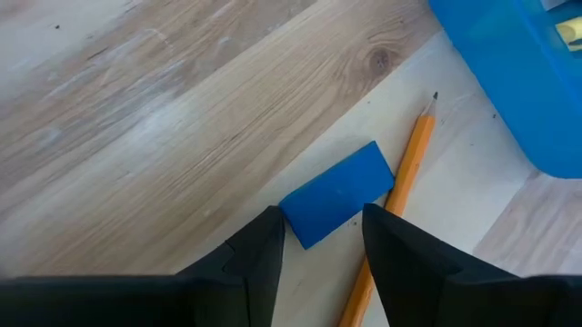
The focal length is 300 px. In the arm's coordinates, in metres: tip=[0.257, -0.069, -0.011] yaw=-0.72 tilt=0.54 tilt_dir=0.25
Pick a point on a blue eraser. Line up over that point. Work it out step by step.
Blue eraser: at (320, 205)
Spot straight below the gripper: (321, 217)
Error right in the picture ≈ -0.001 m
Error up in the picture ≈ 0.004 m
Picture right, in the arm's axes = (cos(yaw), sin(yaw)) = (cos(-0.72), sin(-0.72)) = (0.752, -0.659)
Picture up, in the arm's axes = (-sin(yaw), cos(yaw)) = (0.659, 0.752)
Move = error right × picture right + error up × picture up = -0.001 × (0.752, -0.659) + 0.004 × (0.659, 0.752) = (0.002, 0.004) m
Goal = tip + move = (0.257, -0.069) + (0.002, 0.004) = (0.259, -0.065) m
Distance to move = √(0.002² + 0.004²) = 0.004 m
Lined up before moving (within 0.02 m)? 0.004 < 0.02, so yes
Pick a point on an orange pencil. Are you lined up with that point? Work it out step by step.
Orange pencil: at (360, 295)
Spot straight below the gripper: (321, 217)
Error right in the picture ≈ 0.016 m
Error up in the picture ≈ -0.031 m
Picture right, in the arm's axes = (cos(yaw), sin(yaw)) = (cos(-0.72), sin(-0.72)) = (0.752, -0.659)
Picture up, in the arm's axes = (-sin(yaw), cos(yaw)) = (0.659, 0.752)
Move = error right × picture right + error up × picture up = 0.016 × (0.752, -0.659) + (-0.031) × (0.659, 0.752) = (-0.008, -0.034) m
Goal = tip + move = (0.257, -0.069) + (-0.008, -0.034) = (0.249, -0.103) m
Distance to move = √((-0.008)² + (-0.034)²) = 0.035 m
Lined up (within 0.02 m)? 0.035 ≥ 0.02, so no
